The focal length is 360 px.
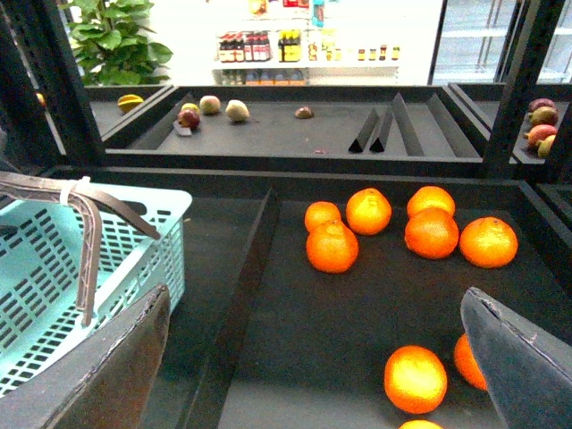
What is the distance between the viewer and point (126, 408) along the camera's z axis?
0.078 m

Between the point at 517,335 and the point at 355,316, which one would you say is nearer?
the point at 517,335

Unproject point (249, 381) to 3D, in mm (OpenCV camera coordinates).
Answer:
(-54, 239, 522)

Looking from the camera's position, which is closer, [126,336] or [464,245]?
[126,336]

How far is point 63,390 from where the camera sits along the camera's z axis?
0.062 metres

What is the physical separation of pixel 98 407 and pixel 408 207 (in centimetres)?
79.1

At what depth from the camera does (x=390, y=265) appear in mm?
695

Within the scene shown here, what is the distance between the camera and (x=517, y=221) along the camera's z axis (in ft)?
2.570

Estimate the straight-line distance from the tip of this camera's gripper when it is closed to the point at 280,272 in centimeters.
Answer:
60.3

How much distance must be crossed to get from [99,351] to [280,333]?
1.774ft

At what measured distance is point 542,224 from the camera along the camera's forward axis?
0.696m

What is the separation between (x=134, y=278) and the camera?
424mm

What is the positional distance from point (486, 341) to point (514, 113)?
0.869 meters

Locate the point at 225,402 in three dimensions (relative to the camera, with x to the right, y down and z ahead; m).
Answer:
(-0.085, 0.258, 0.497)

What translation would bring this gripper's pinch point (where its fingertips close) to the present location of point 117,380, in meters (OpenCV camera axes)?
(-0.043, 0.011, -0.026)

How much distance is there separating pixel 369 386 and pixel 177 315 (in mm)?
339

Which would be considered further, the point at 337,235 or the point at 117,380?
the point at 337,235

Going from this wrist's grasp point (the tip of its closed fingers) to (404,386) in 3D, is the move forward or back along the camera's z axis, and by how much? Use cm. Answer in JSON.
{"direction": "forward", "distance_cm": 34.0}

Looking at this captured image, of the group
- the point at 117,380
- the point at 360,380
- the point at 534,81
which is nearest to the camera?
the point at 117,380

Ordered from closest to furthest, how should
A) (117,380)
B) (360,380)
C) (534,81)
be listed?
(117,380)
(360,380)
(534,81)

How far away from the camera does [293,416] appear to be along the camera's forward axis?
1.565ft

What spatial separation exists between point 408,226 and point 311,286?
0.757 ft

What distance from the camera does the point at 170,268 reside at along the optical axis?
0.557 m

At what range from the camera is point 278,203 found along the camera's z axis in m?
0.887

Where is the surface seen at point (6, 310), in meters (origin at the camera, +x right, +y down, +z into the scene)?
(-0.433, 0.142, 0.545)

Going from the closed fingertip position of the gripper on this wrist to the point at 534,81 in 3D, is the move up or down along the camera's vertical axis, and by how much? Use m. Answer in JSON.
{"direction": "up", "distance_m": 0.308}

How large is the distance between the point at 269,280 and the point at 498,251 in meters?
0.420
